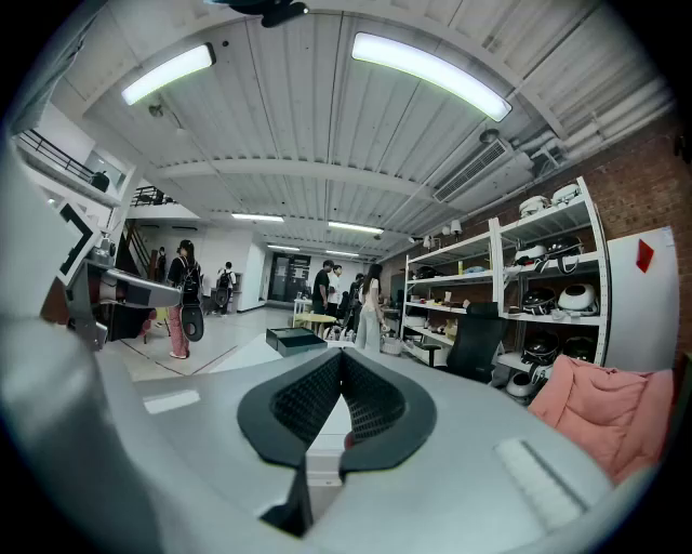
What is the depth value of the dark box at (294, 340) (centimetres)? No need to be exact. 83
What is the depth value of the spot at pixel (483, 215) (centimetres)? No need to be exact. 205
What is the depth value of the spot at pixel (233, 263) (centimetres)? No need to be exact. 470
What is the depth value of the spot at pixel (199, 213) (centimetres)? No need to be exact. 360
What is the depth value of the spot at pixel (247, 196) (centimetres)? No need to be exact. 307
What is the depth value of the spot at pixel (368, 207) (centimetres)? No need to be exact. 332
